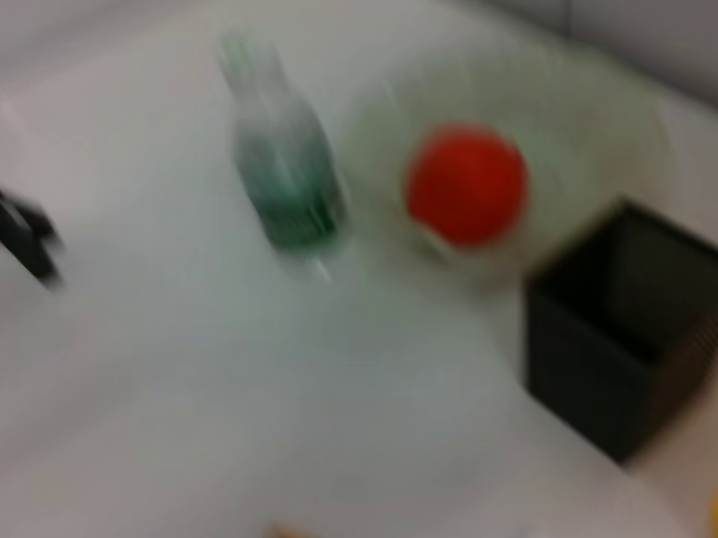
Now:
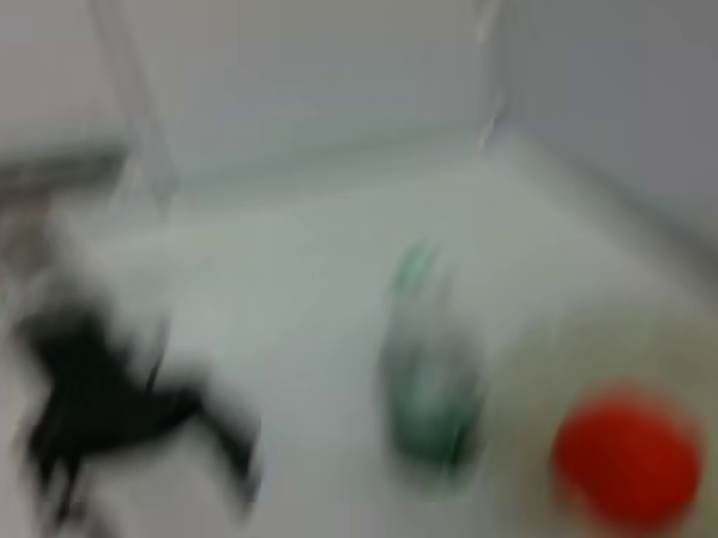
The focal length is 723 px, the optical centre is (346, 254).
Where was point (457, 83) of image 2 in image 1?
out of view
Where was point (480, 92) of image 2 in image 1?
out of view
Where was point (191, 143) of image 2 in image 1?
out of view
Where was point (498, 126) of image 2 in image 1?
out of view
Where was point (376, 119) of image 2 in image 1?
out of view
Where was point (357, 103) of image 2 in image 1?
out of view
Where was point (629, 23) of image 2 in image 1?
out of view
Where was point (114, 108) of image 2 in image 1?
out of view
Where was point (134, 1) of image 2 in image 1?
out of view
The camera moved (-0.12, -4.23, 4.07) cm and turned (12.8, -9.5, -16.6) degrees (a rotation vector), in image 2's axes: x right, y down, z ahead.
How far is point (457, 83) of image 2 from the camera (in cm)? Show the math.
Match in image 1: out of view, so can't triangulate
Depth by eye ≈ 87.0 cm
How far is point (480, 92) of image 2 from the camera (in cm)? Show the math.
Match in image 1: out of view, so can't triangulate
Depth by eye ≈ 88.5 cm
